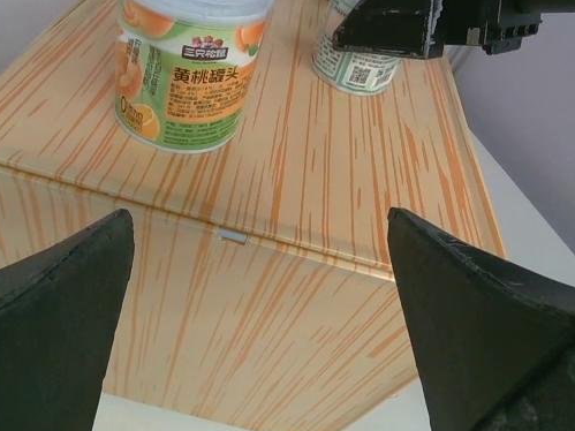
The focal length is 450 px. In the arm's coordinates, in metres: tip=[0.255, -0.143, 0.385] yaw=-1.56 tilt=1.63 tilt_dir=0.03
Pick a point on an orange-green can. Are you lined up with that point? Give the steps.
Orange-green can: pixel (195, 1)
Going straight down, the gripper lands at: (223, 301)
Error right in the image ≈ -0.035 m
Error up in the image ≈ 0.097 m
Image right, in the arm's axes = (cos(yaw), sin(yaw)) = (cos(-1.56), sin(-1.56)) = (0.011, -1.000)
Image up, in the arm's axes = (-sin(yaw), cos(yaw)) = (1.000, 0.011)
Move = error right * image right + error up * image up = -0.035 * (0.011, -1.000) + 0.097 * (1.000, 0.011) = (0.097, 0.036) m
Target = tip + move = (0.255, -0.143) + (0.097, 0.036) = (0.352, -0.107) m
Length of the move = sqrt(0.097^2 + 0.036^2) = 0.103 m
Lined up (within 0.02 m)? 0.103 >= 0.02, so no
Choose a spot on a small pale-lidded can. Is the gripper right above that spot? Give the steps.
Small pale-lidded can: pixel (350, 72)
Going straight down, the gripper lands at: (223, 301)
Error right in the image ≈ 0.080 m
Error up in the image ≈ 0.180 m
Image right, in the arm's axes = (cos(yaw), sin(yaw)) = (cos(-1.56), sin(-1.56)) = (0.011, -1.000)
Image up, in the arm's axes = (-sin(yaw), cos(yaw)) = (1.000, 0.011)
Move = error right * image right + error up * image up = 0.080 * (0.011, -1.000) + 0.180 * (1.000, 0.011) = (0.181, -0.078) m
Target = tip + move = (0.255, -0.143) + (0.181, -0.078) = (0.436, -0.221) m
Length of the move = sqrt(0.181^2 + (-0.078)^2) = 0.197 m
Lined up (within 0.02 m)? 0.197 >= 0.02, so no
